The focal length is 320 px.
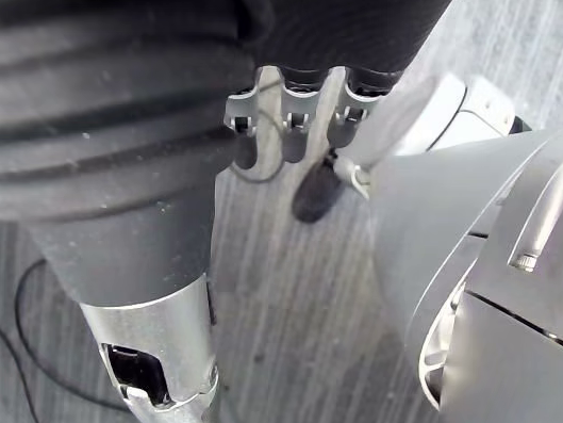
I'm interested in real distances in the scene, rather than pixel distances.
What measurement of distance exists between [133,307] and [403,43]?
0.307 ft

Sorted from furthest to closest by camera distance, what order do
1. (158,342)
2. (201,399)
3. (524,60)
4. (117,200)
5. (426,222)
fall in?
1. (524,60)
2. (426,222)
3. (201,399)
4. (158,342)
5. (117,200)

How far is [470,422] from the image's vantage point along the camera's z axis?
4.31 inches

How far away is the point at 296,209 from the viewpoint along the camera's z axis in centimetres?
57.6

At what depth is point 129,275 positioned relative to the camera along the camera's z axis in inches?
2.35

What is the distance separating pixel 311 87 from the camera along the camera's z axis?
155 mm

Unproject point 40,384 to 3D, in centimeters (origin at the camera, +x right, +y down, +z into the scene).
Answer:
(-51.9, 37.2, 63.4)

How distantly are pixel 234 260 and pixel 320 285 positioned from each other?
16.5 cm

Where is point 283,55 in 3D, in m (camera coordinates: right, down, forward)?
(0.000, -0.042, 0.091)

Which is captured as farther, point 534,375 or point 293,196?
point 293,196

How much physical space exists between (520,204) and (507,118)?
13.4 cm

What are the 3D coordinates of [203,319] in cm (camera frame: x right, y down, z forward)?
(-1.8, 2.5, 7.3)

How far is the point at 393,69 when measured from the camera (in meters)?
0.109

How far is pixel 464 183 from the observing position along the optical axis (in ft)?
0.502

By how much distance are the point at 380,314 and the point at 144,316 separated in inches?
22.92

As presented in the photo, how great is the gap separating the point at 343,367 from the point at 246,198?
1.194 feet

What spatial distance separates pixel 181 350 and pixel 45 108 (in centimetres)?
5.7

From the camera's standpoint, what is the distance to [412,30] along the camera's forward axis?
0.275 ft

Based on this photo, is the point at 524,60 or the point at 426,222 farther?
the point at 524,60

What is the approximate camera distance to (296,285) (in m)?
0.587

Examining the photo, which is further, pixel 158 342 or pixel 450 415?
pixel 450 415

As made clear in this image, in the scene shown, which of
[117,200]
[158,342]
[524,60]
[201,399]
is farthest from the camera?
[524,60]

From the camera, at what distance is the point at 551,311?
0.311 ft
